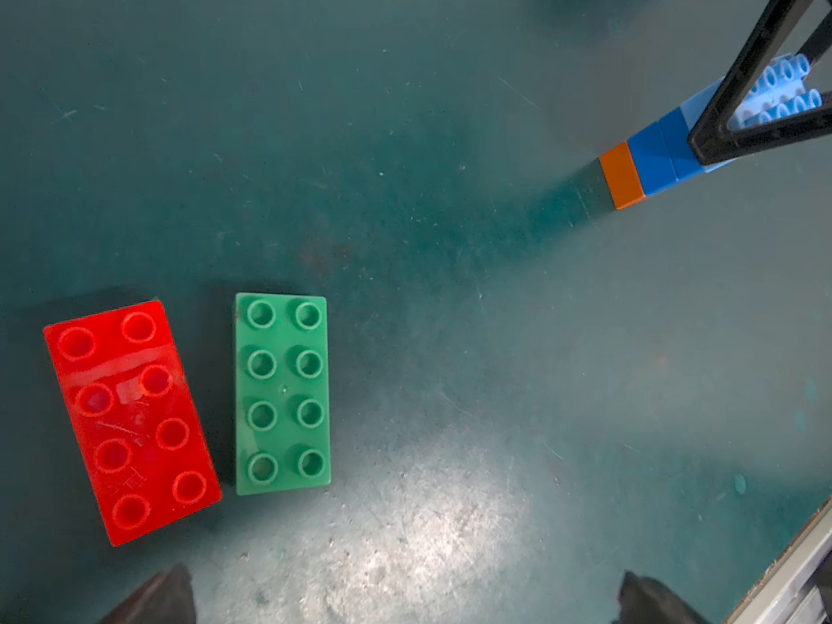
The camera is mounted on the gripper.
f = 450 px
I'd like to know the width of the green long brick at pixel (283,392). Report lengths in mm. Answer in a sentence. To grasp the green long brick at pixel (283,392), the gripper must open about 31 mm.
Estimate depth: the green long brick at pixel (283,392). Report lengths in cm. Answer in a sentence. From where the picture was taken, the green long brick at pixel (283,392) is about 15.2 cm away.
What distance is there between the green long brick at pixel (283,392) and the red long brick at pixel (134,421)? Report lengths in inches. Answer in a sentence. The Euclidean distance from the green long brick at pixel (283,392) to the red long brick at pixel (134,421) measures 1.8 in.
